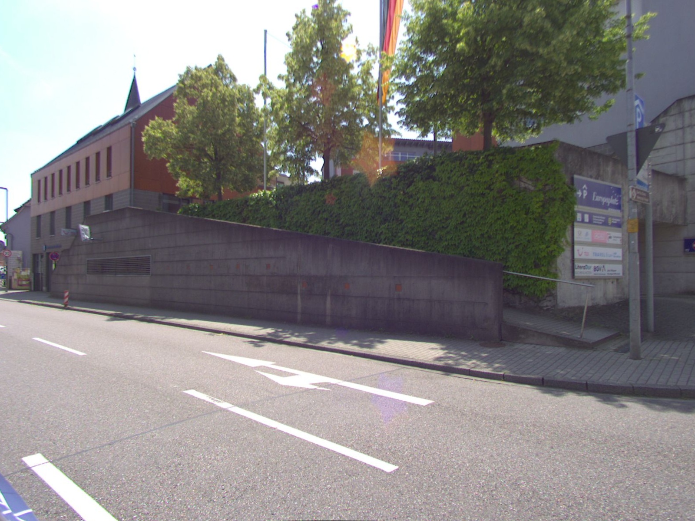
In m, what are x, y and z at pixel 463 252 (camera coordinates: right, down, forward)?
(2.91, -0.20, 11.00)

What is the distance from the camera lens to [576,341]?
7.57 metres

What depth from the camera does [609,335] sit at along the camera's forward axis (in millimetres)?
8388

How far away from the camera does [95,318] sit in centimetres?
1551

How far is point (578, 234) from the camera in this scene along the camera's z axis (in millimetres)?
10120

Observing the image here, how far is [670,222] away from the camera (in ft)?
43.4

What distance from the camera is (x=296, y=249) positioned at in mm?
11844

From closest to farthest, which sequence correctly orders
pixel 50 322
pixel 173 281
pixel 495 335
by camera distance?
pixel 495 335 → pixel 50 322 → pixel 173 281

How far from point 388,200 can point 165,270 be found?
9377 millimetres

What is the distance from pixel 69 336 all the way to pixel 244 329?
165 inches

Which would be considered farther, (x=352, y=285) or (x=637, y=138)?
(x=352, y=285)

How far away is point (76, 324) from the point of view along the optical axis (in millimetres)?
13517

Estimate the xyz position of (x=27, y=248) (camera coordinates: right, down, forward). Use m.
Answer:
(-30.82, -1.14, 40.64)

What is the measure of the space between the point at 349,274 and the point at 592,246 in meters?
5.76

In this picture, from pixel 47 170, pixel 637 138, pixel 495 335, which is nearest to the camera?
pixel 637 138

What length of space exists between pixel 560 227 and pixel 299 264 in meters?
6.37

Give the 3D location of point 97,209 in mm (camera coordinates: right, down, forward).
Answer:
(-15391, -3092, 26166)

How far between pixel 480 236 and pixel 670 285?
8190 millimetres

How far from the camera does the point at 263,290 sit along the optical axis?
12689 millimetres

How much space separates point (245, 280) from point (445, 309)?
6754mm

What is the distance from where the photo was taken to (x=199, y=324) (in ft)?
41.4

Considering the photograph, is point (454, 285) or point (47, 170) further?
point (47, 170)

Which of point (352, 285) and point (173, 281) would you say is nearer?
point (352, 285)
